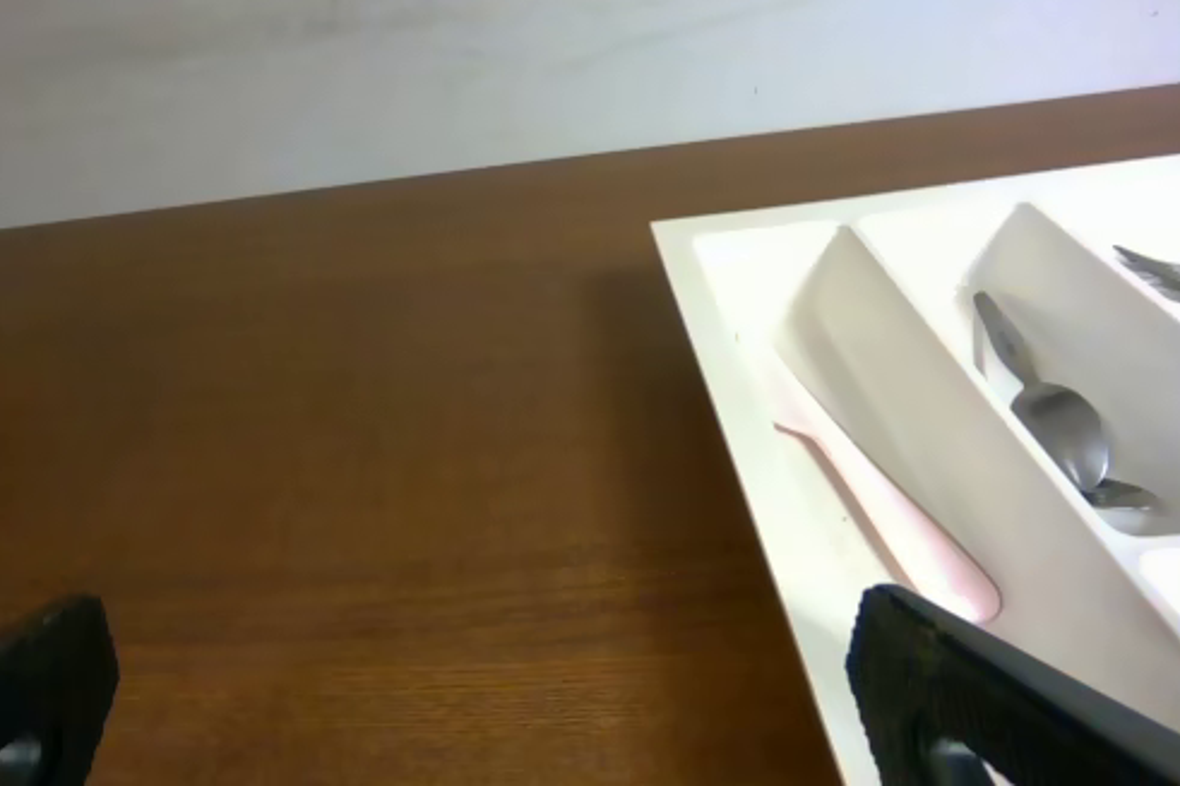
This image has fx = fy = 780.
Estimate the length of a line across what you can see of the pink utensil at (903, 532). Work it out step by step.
Real span ≈ 12.7 cm
Opposite edges: (769, 392), (987, 620)
Apparent span = √((987 - 769)² + (620 - 392)²) = 315 px
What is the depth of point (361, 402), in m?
0.397
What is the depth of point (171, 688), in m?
0.278
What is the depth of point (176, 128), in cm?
60.1
